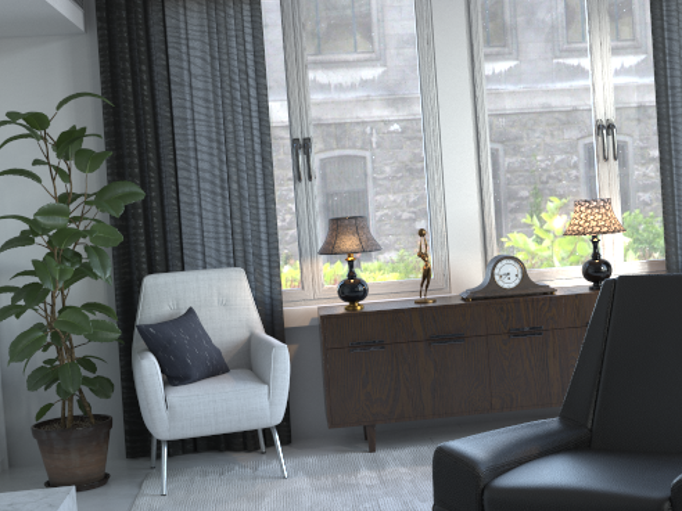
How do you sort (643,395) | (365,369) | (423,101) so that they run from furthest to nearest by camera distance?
1. (423,101)
2. (365,369)
3. (643,395)

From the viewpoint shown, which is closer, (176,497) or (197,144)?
(176,497)

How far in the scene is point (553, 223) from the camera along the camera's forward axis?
5.71 m

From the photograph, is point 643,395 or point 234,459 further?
point 234,459

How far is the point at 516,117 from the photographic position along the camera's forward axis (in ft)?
18.6

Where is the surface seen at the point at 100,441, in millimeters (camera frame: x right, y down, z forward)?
(-956, 744, 5056)

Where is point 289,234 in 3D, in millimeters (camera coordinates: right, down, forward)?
(-233, -95, 5654)

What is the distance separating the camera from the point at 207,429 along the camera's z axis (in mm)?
4856

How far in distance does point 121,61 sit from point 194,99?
346 mm

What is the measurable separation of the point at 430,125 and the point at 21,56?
1.83 metres

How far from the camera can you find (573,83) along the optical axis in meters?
5.68

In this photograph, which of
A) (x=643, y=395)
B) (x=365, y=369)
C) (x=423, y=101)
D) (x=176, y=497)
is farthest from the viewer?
(x=423, y=101)

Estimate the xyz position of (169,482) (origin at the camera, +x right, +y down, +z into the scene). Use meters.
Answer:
(-0.68, 0.91, 5.03)

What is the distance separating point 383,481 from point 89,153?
5.63ft

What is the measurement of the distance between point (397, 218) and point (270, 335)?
2.59 ft

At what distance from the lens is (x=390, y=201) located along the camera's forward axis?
5670 mm

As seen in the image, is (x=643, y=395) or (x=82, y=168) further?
(x=82, y=168)

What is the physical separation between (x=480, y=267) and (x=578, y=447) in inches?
89.9

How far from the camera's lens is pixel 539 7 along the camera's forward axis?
18.6 ft

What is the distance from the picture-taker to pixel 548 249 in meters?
5.72

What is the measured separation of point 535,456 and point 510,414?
7.86 ft

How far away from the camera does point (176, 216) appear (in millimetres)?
5486

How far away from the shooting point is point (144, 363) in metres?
4.79
